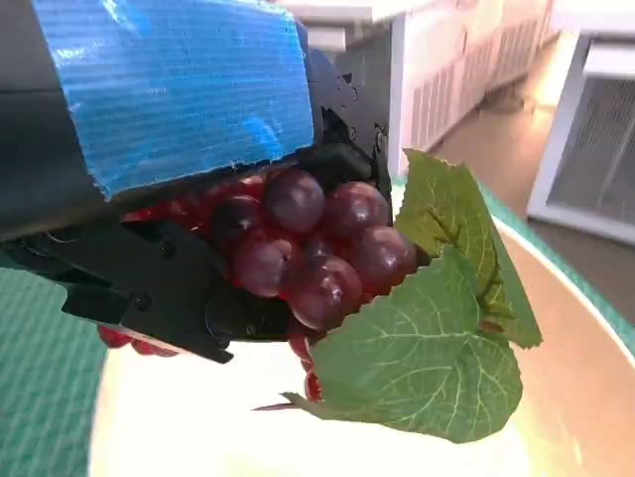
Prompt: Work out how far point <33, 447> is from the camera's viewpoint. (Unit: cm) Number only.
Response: 22.4

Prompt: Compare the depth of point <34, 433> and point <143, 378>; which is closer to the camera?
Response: point <143, 378>

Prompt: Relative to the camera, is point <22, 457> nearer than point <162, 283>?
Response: no

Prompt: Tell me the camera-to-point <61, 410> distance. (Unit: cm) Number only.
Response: 24.2

